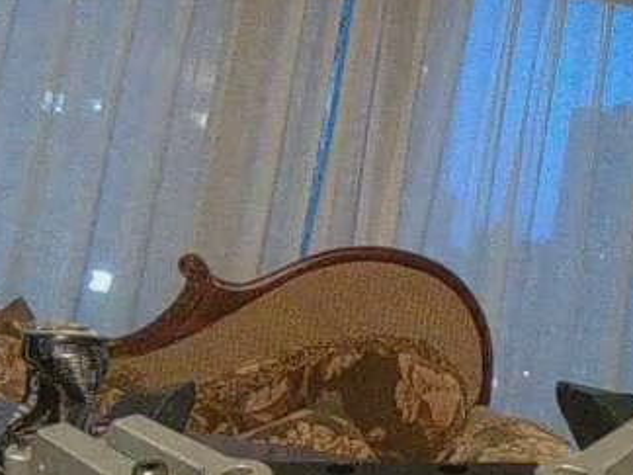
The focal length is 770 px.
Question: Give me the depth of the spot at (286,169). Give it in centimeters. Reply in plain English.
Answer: Measured from the camera, the spot at (286,169) is 267.7 cm away.

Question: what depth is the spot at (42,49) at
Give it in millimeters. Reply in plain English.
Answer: In this image, the depth of the spot at (42,49) is roughly 2636 mm.

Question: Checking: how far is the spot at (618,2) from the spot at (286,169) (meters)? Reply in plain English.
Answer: The direct distance between the spot at (618,2) and the spot at (286,169) works out to 1.399 m.

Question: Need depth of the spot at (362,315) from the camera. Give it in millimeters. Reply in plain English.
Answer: The spot at (362,315) sits 1953 mm from the camera.

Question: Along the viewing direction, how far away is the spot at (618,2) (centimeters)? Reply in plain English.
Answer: The spot at (618,2) sits 280.3 cm from the camera.

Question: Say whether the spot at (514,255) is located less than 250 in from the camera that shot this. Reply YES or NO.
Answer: YES

